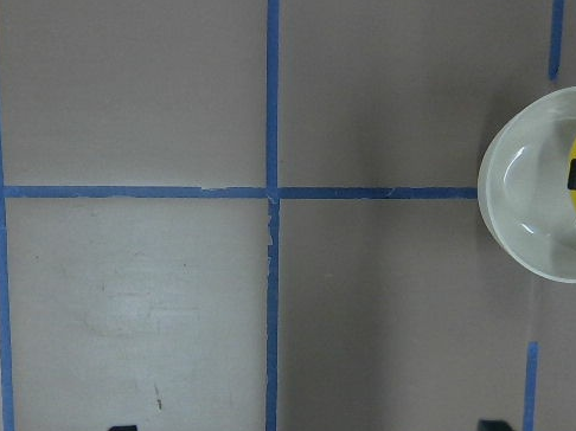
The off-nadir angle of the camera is 8°.
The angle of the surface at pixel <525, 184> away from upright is 87°.
